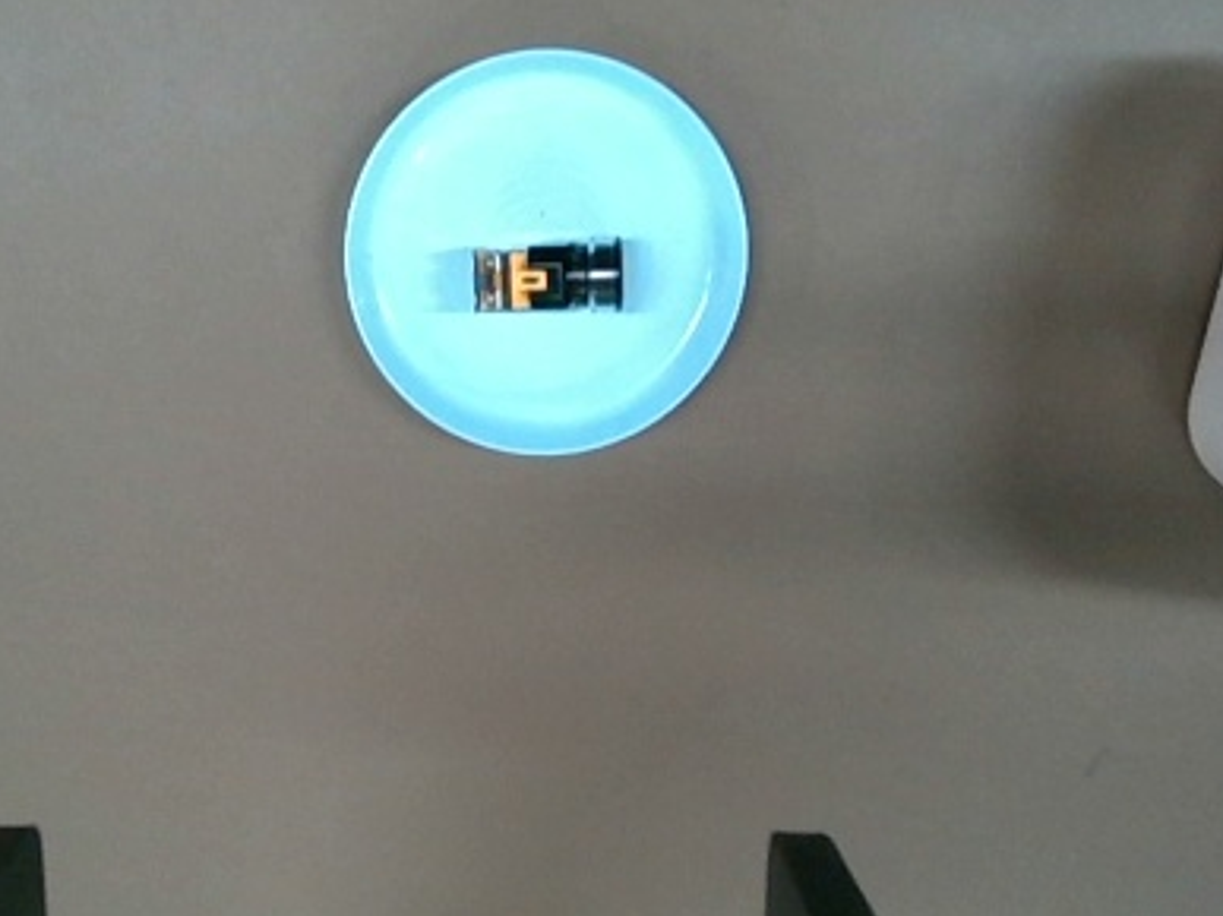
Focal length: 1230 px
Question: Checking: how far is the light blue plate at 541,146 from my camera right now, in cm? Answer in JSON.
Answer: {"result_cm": 56.6}

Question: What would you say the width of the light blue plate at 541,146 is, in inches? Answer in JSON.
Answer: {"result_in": 7.3}

